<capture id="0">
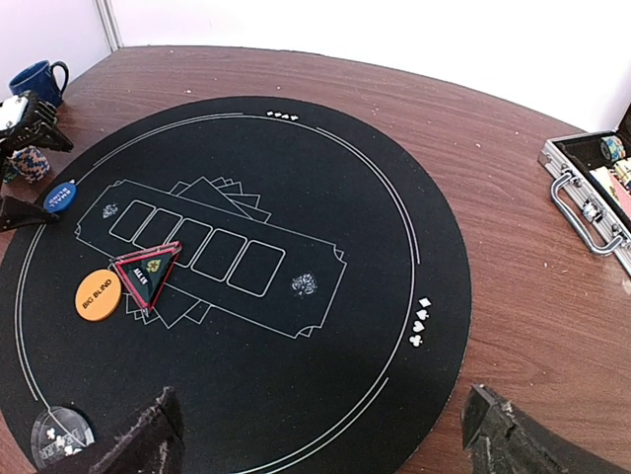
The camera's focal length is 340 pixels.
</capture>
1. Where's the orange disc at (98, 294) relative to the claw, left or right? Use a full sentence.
To grasp the orange disc at (98, 294), the jaws have to slide left.
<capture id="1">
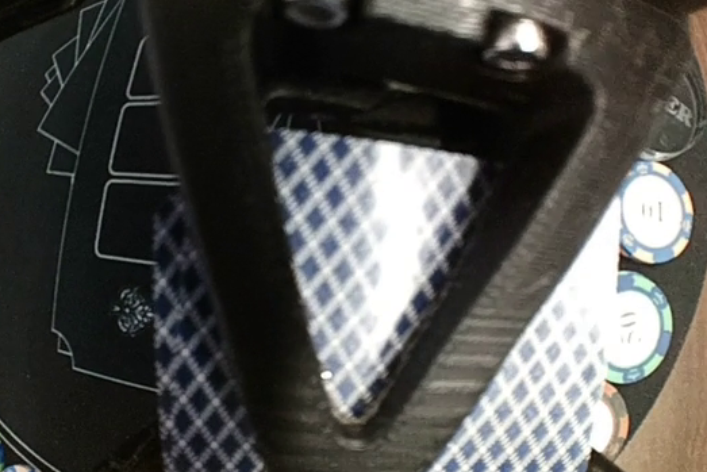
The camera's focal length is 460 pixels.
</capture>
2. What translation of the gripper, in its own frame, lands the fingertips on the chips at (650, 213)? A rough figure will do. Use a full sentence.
For the tool tip to get to the chips at (650, 213), move it 11cm right, 2cm up and 7cm forward.
